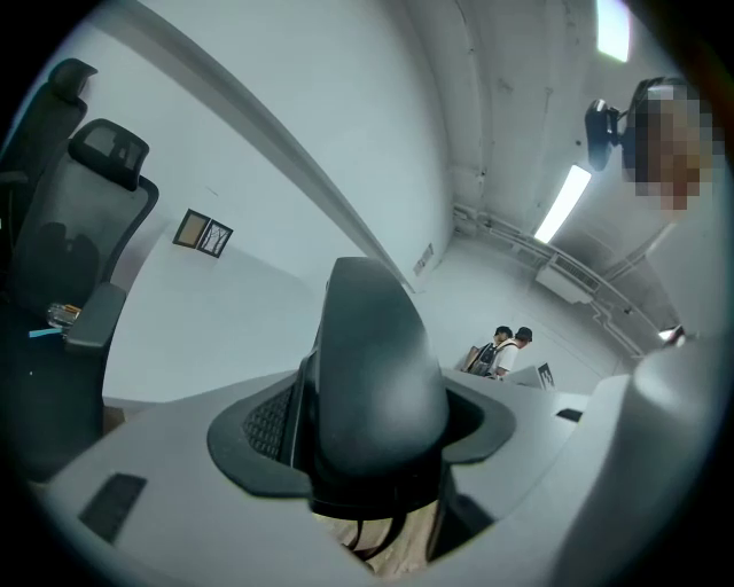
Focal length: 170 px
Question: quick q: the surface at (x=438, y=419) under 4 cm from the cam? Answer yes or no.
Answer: no

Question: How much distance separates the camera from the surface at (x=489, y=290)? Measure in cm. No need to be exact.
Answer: I'd say 261 cm.

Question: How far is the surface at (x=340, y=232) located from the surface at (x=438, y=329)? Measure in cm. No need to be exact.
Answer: 230 cm

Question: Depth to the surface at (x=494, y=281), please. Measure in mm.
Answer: It's about 2600 mm away.

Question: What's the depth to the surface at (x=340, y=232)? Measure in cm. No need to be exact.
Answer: That's 142 cm.

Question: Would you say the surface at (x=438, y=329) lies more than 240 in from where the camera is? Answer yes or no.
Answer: no

